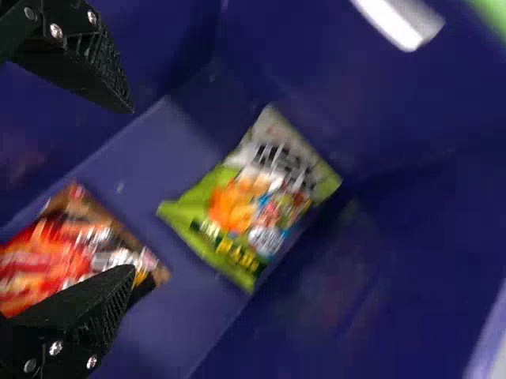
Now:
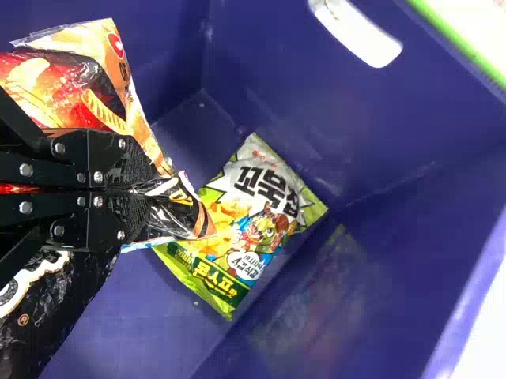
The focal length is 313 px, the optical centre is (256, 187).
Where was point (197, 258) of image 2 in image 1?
[218, 237]
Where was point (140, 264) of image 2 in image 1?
[161, 242]
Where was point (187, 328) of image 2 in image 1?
[210, 300]
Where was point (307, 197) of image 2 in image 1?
[321, 173]
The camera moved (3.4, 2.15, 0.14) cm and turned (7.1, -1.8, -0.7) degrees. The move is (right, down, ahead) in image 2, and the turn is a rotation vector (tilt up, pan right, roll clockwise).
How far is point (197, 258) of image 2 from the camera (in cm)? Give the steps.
Same point in image 1: (218, 237)
Lens distortion: small
Without the rotation = (218, 237) rotated by (-7.1, 1.8, 0.7) degrees = (226, 277)
Parallax in x = 226 − 197 = 29 px
Pixels from centre = 226 − 256 = -30 px
Depth = (focal length × move right − pixels from centre × move ahead) ÷ parallax = (313 × 3.4 − (-30) × 0.14) ÷ 29 = (1064.2 − (-4.2)) ÷ 29 = 1068.4 ÷ 29 = 36.8 cm
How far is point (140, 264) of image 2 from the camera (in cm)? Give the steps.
Same point in image 1: (161, 242)
Lens distortion: small
Without the rotation = (161, 242) rotated by (-7.1, 1.8, 0.7) degrees = (168, 281)
Parallax in x = 168 − 140 = 28 px
Pixels from centre = 168 − 256 = -88 px
Depth = (focal length × move right − pixels from centre × move ahead) ÷ parallax = (313 × 3.4 − (-88) × 0.14) ÷ 28 = (1064.2 − (-12.32)) ÷ 28 = 1076.52 ÷ 28 = 38.4 cm
